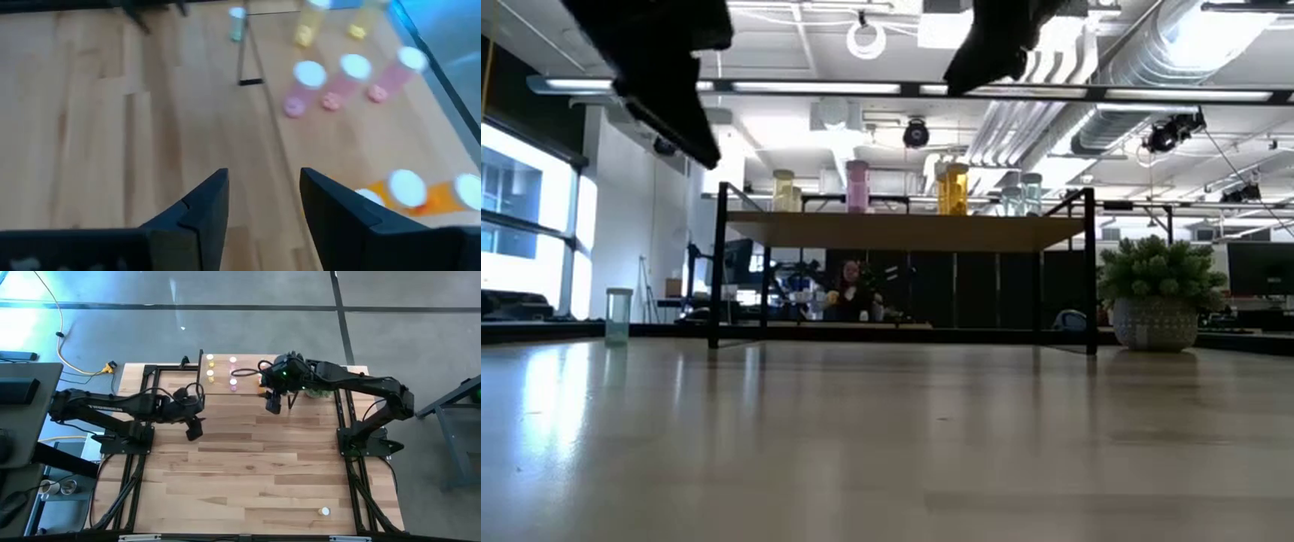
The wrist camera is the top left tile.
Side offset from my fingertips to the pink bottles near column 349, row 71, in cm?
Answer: 8.0 centimetres right, more or less.
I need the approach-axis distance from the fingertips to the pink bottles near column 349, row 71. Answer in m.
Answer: The pink bottles near column 349, row 71: 0.120 metres.
